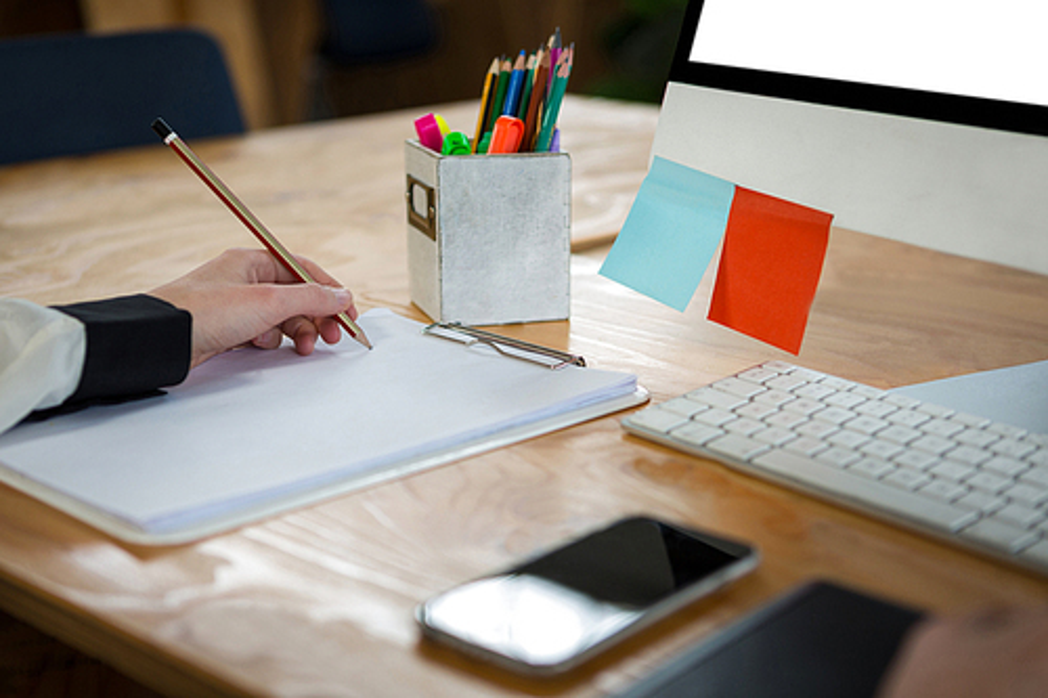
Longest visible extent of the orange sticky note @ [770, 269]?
It comes to about 72 millimeters.

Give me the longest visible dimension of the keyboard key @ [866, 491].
About 91 millimeters, I think.

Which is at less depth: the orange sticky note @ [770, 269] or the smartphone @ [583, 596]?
The smartphone is nearer.

